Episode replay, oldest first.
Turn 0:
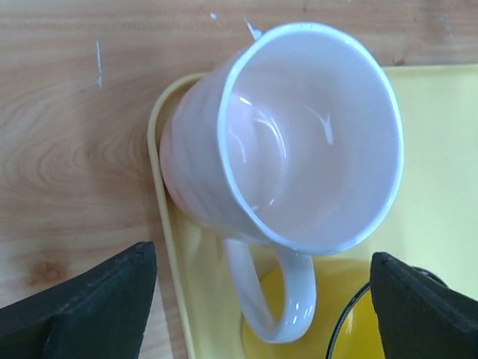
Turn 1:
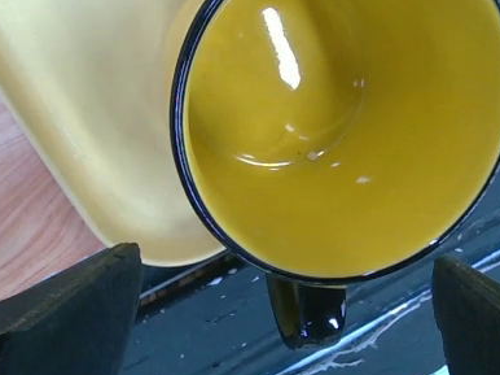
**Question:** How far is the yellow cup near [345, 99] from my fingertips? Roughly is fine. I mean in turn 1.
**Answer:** 7 centimetres.

